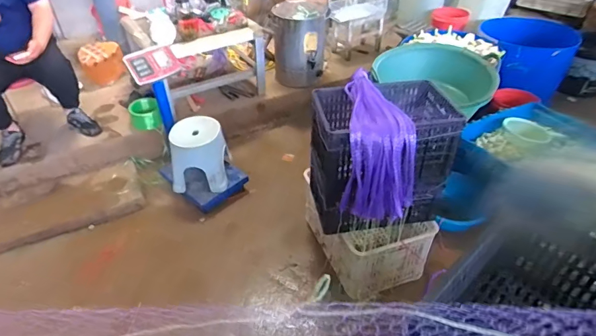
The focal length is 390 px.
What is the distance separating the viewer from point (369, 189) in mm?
1254

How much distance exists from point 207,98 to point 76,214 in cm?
98.8

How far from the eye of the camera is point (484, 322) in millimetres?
254

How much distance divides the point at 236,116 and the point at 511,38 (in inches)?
71.58

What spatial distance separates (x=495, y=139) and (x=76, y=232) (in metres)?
2.19

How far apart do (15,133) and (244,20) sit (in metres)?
1.38

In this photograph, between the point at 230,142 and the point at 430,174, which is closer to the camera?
the point at 430,174

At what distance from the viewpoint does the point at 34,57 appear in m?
1.72

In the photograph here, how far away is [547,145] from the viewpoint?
7.012 feet

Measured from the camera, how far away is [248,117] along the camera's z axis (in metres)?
2.40

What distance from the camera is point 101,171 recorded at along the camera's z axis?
2.12 m

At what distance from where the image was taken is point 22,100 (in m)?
2.25

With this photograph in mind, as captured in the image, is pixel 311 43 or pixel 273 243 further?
pixel 311 43

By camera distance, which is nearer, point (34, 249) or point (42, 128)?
point (34, 249)

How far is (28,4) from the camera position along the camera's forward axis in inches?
72.76

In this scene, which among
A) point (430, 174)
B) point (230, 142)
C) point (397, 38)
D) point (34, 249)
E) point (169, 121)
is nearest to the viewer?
point (430, 174)

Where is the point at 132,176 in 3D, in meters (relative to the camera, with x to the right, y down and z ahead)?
(-0.911, 0.049, 2.094)

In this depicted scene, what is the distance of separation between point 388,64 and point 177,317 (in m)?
1.88

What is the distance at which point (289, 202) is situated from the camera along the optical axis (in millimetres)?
1959

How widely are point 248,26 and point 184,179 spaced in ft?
3.14

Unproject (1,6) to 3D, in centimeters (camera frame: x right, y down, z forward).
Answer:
(-136.7, -74.5, 174.0)

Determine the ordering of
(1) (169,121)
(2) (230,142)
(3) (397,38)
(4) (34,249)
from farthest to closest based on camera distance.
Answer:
(3) (397,38), (2) (230,142), (1) (169,121), (4) (34,249)

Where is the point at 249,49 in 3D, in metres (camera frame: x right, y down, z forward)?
(-0.354, -0.854, 2.798)
